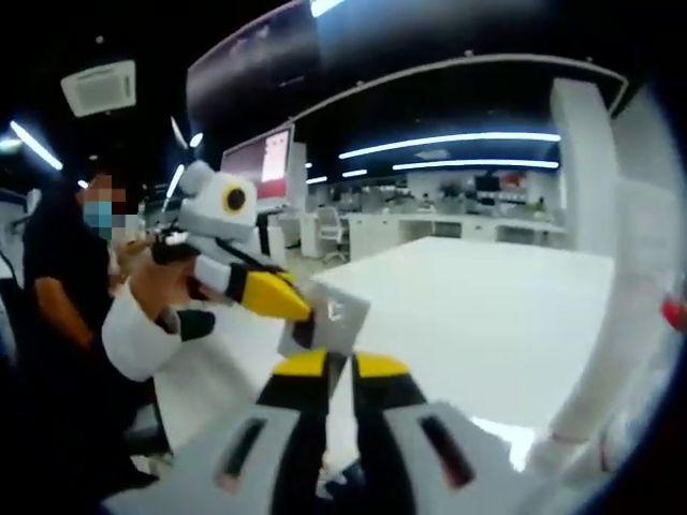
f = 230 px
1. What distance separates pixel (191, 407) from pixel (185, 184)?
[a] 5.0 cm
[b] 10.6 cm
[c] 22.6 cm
[c]
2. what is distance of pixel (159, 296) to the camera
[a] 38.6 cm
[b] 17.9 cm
[b]
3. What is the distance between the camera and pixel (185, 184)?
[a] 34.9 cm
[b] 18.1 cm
[b]
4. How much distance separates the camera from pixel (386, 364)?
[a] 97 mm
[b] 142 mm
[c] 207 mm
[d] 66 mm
[a]
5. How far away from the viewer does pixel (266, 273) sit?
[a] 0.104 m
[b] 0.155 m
[b]
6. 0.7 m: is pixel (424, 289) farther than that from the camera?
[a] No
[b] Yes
[a]
